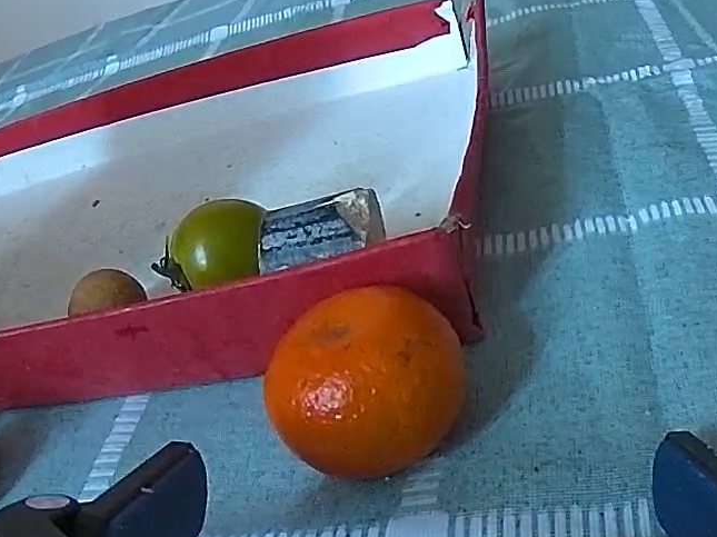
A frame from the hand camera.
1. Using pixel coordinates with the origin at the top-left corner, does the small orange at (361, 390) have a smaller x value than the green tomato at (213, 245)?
No
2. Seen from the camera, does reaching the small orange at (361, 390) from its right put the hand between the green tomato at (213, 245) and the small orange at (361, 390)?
No
